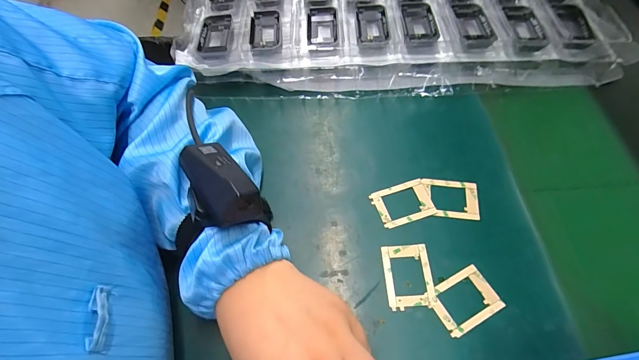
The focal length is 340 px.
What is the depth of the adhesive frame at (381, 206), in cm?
32.5
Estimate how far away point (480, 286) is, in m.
0.276
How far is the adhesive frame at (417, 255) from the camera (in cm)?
29.2
